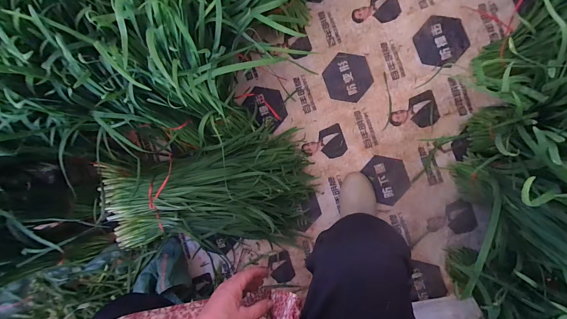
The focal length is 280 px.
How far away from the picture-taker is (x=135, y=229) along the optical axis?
0.730 metres

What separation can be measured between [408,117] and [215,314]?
0.600m

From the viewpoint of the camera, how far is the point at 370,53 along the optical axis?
0.706 metres

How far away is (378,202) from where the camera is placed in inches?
28.34

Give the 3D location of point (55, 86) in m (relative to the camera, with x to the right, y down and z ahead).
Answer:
(-0.344, -0.110, 0.422)

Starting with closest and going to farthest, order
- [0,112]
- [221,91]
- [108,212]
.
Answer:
[0,112]
[221,91]
[108,212]

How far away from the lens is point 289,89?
0.738m

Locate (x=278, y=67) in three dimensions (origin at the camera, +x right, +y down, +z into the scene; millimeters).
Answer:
(-13, -240, 731)

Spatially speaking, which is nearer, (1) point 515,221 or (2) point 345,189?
(1) point 515,221

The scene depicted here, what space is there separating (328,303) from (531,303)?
30.3 centimetres

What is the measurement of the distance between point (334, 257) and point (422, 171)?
0.469m

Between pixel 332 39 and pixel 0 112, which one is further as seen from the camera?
pixel 332 39

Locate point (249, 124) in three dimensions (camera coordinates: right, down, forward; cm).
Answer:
(-8.4, -8.7, 69.7)

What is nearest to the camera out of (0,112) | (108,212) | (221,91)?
(0,112)

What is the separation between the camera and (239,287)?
0.434 metres

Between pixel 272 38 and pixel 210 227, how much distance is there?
51.9cm

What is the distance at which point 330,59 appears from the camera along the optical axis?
0.725 metres

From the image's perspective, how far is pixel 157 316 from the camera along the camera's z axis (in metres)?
0.463

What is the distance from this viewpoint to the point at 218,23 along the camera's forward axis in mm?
427

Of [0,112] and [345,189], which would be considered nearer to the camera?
[0,112]

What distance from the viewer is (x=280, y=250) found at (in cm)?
75.3

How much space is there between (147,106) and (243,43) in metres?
0.228

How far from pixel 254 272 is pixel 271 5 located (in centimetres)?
44.1
